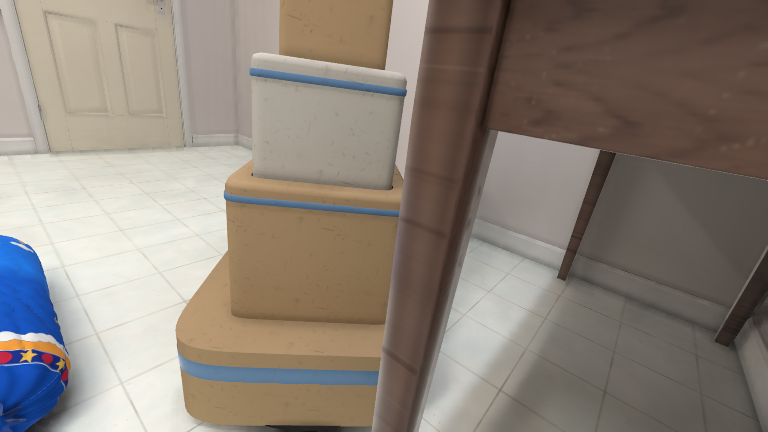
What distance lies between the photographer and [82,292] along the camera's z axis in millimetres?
938

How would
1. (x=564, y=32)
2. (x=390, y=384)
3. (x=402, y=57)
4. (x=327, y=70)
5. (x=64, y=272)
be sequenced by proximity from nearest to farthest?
(x=564, y=32), (x=390, y=384), (x=327, y=70), (x=64, y=272), (x=402, y=57)

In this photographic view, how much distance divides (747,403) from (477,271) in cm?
79.2

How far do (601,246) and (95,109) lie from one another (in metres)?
3.057

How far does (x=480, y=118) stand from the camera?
236 mm

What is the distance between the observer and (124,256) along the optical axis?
113.0cm

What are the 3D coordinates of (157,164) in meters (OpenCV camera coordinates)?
(-1.484, -0.337, 2.151)

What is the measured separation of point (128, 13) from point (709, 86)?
3.001m

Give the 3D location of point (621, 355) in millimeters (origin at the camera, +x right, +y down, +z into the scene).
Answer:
(705, 414, 974)

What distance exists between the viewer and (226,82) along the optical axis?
2760 millimetres

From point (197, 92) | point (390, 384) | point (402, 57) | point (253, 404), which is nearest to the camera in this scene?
point (390, 384)

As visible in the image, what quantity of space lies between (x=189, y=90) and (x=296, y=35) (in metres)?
2.559

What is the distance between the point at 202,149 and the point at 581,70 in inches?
117.62

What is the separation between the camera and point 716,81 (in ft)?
0.531

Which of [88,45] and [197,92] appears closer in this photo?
[88,45]

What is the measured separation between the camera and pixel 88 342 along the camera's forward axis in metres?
0.781

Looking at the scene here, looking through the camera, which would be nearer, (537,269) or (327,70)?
(327,70)

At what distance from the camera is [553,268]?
144.8cm

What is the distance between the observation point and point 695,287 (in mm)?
1165

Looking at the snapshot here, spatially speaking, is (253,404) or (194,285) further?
(194,285)

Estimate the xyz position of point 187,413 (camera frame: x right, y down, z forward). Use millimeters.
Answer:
(-391, 393, 653)

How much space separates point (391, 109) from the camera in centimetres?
55.1

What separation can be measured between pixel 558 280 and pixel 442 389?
83.2 cm
